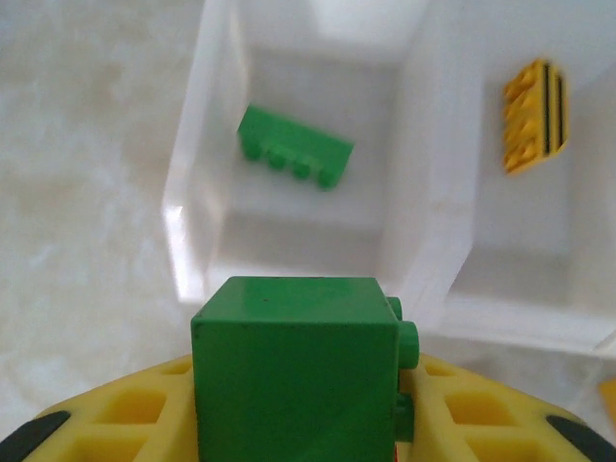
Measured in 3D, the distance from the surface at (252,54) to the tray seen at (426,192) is 6.2 in.
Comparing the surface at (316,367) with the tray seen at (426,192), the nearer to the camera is the surface at (316,367).
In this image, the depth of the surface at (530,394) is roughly 9.1 in.
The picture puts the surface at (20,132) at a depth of 9.5 in.
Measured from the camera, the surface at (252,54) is 10.0 in away.
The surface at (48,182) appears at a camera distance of 9.3 in.
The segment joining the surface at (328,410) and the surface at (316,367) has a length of 0.3 in.
